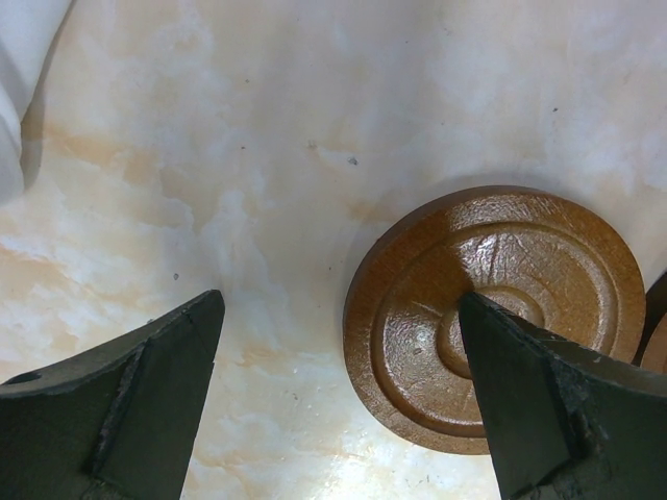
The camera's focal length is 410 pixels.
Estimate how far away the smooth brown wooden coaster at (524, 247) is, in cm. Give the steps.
Physical size ≈ 10.7 cm
Edge pixels: (357, 392), (611, 227)
Apparent size = √((611 - 357)² + (392 - 227)²) = 303 px
Depth = focal length · physical size / apparent size = 410 · 10.7 / 303 = 14.5 cm
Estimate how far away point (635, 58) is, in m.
0.126
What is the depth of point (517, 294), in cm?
14.4
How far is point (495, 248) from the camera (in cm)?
13.8
